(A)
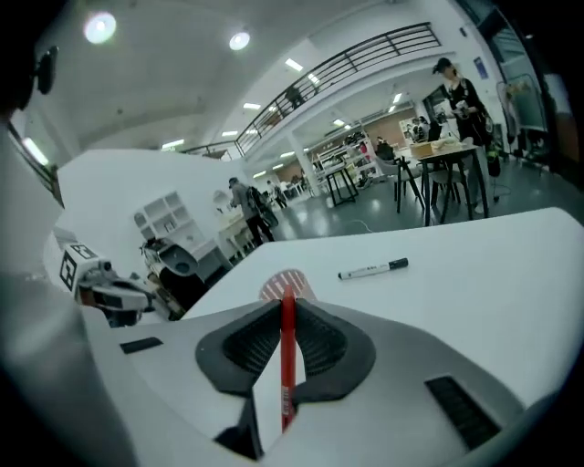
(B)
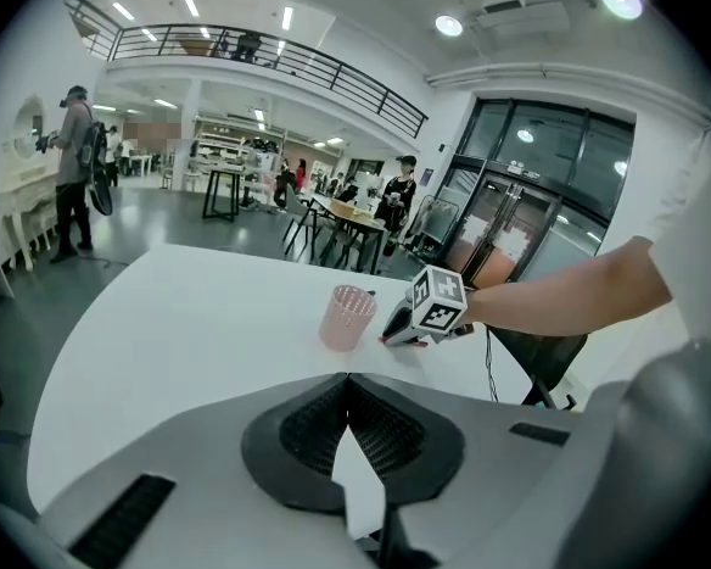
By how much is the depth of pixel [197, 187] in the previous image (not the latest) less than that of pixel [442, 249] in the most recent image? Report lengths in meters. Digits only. 1.30
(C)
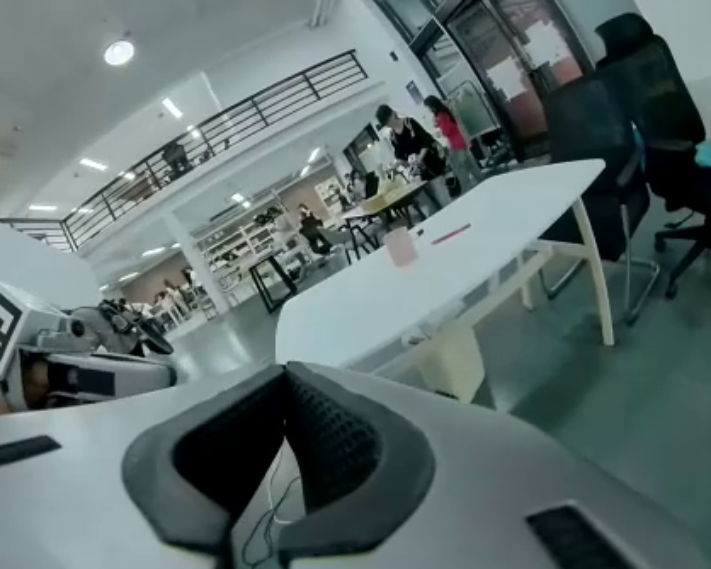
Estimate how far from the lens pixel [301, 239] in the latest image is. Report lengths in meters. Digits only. 5.25
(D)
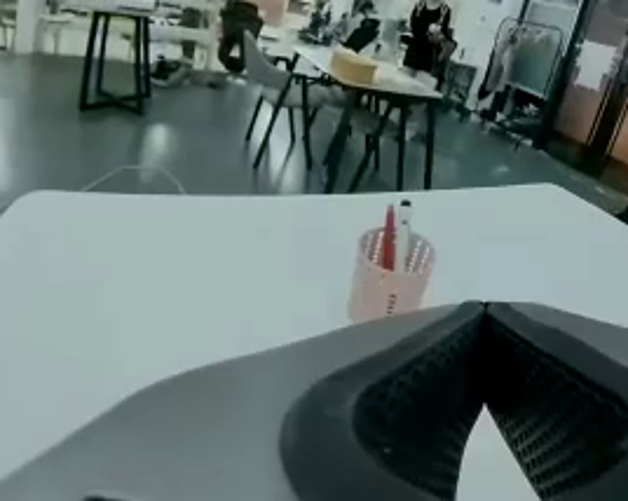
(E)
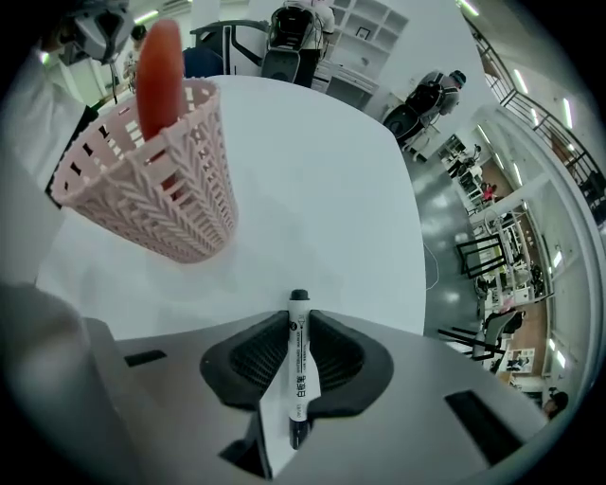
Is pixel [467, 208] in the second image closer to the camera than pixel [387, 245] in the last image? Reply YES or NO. NO
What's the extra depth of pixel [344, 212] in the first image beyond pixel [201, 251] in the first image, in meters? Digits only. 0.37
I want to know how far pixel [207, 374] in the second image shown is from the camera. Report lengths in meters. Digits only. 0.20
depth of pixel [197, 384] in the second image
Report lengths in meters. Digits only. 0.18
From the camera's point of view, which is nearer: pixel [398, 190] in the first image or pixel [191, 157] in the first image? pixel [398, 190] in the first image
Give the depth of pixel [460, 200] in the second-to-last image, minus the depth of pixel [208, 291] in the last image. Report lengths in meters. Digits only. 0.61
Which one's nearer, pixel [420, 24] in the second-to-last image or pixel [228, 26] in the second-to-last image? pixel [420, 24] in the second-to-last image
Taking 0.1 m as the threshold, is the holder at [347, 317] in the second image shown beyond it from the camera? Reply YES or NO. YES
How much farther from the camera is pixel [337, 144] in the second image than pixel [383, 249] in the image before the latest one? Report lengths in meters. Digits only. 4.44
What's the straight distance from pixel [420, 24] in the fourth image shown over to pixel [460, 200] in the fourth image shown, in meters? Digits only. 2.44
